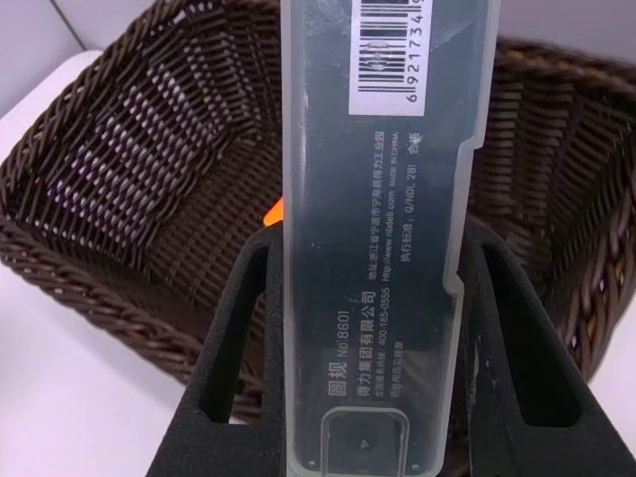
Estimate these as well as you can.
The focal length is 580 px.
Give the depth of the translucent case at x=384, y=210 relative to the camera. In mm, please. 102 mm.
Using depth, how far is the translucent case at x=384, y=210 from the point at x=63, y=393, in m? 0.306 m.
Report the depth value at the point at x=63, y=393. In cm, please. 34.2 cm.
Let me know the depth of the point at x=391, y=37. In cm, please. 9.3 cm.
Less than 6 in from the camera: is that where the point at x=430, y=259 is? Yep.
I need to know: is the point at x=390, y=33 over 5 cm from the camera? Yep.
